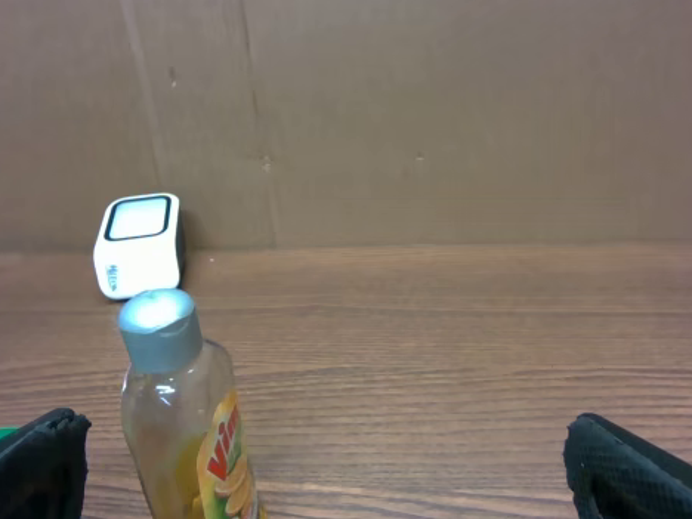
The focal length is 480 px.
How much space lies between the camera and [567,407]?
13.95 inches

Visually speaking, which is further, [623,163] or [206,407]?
[623,163]

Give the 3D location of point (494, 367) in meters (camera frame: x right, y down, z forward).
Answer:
(0.124, 0.090, 0.401)

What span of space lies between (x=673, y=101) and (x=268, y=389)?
529mm

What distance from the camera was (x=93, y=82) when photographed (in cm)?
58.9

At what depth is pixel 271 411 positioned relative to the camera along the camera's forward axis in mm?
369

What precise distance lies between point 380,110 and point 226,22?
202mm

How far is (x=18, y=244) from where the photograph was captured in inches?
27.92

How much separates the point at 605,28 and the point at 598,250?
0.818 feet

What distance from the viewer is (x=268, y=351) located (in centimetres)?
44.1

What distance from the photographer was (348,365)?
41.5 centimetres

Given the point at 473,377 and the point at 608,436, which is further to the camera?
the point at 473,377

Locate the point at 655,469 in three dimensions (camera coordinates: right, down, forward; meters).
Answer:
(0.046, 0.031, 0.071)

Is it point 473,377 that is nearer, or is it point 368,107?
point 473,377

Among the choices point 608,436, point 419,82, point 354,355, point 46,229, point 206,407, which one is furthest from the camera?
point 46,229

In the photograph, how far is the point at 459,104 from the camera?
55.6 cm

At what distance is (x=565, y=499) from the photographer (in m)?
0.286

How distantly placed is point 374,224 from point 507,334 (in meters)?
0.249

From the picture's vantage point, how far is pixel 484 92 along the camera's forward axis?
21.58 inches

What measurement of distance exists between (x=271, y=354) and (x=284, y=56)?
0.342 metres

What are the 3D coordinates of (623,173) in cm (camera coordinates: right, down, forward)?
(32.9, -10.2, 57.1)

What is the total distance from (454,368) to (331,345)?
0.370ft

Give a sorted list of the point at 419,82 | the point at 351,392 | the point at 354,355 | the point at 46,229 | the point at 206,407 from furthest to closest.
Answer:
the point at 46,229 > the point at 419,82 > the point at 354,355 > the point at 351,392 > the point at 206,407
